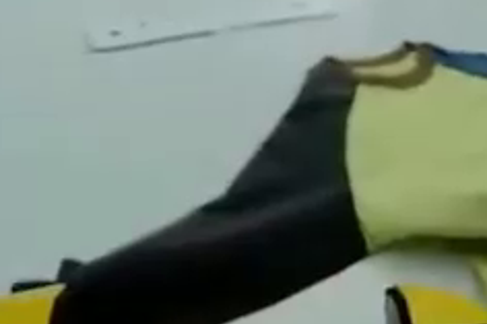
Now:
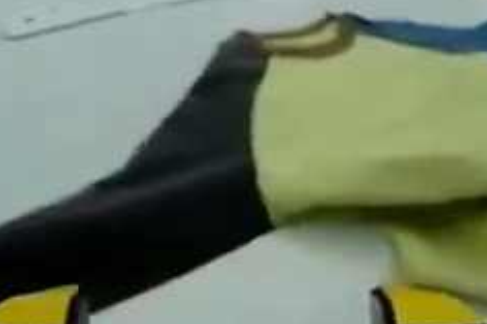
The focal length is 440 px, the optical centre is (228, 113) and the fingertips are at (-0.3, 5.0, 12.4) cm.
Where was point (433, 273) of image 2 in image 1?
out of view
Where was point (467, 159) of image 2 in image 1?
out of view
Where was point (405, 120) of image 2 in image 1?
[484, 155]
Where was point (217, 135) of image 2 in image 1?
[312, 162]
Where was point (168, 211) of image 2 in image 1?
[278, 238]
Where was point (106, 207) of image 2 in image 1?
[216, 233]
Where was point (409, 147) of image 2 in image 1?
out of view
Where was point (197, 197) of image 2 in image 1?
[302, 224]
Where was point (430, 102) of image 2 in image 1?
out of view
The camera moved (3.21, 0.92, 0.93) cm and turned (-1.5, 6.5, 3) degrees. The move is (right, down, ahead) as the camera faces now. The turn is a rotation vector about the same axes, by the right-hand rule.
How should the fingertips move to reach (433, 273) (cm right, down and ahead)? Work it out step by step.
Match in image 1: out of view, so can't triangulate
Estimated depth ~ 20.0 cm
Right of the camera ~ 10.7 cm
Down from the camera ~ 8.3 cm
Offset = (right, down, depth) - fingertips = (10.7, 8.3, 20.0) - (-0.3, 5.0, 12.4) = (11.0, 3.3, 7.6) cm
Between the fingers? no
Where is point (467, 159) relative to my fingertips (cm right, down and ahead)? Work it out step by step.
Match in image 1: out of view, so can't triangulate
Estimated depth ~ 22.1 cm
Right of the camera ~ 13.5 cm
Down from the camera ~ 2.6 cm
Offset = (right, down, depth) - fingertips = (13.5, 2.6, 22.1) - (-0.3, 5.0, 12.4) = (13.8, -2.4, 9.7) cm
Between the fingers? no
